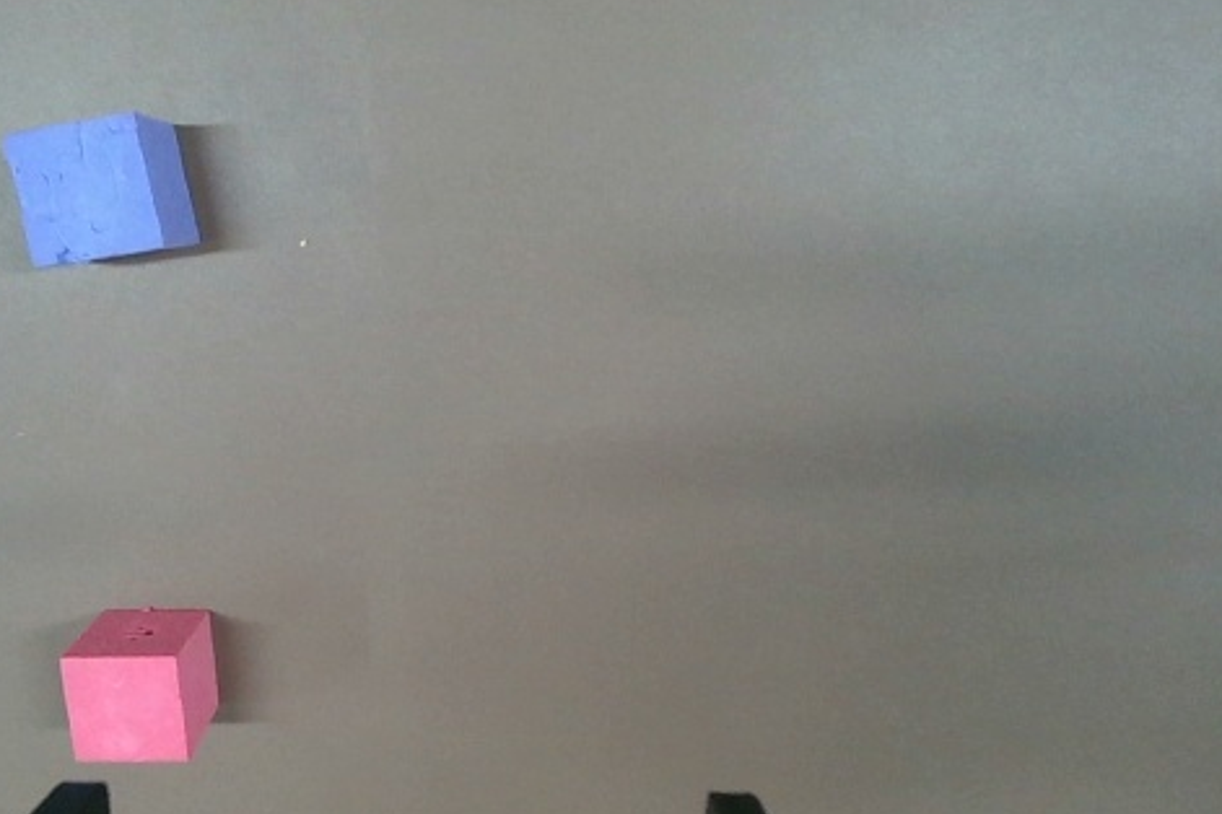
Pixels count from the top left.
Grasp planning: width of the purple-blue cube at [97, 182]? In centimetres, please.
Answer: Looks like 7.5 cm.
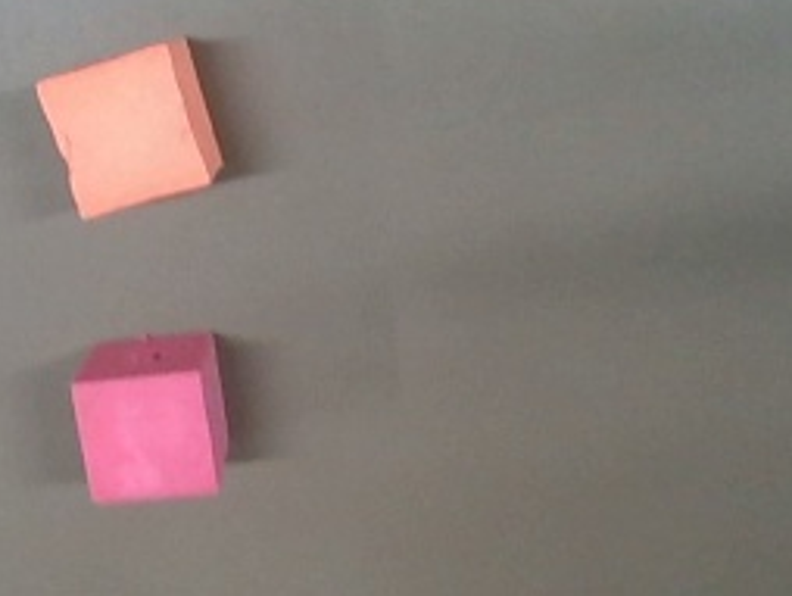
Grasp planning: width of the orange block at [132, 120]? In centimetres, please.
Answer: Looks like 6.6 cm.
